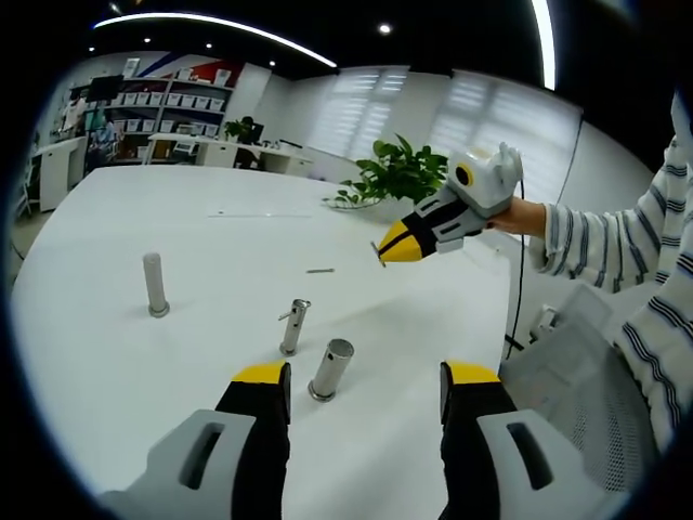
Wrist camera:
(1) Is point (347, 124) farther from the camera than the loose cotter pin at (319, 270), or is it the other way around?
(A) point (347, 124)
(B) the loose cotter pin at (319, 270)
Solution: (A) point (347, 124)
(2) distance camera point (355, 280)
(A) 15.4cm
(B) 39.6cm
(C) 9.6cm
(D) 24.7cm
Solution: (B) 39.6cm
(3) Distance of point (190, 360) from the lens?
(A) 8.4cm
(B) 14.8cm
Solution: (B) 14.8cm
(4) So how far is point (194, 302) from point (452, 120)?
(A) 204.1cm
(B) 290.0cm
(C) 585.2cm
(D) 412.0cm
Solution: (B) 290.0cm
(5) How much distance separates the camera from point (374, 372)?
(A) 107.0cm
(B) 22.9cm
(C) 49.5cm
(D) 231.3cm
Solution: (B) 22.9cm
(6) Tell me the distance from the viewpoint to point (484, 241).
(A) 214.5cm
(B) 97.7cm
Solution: (A) 214.5cm
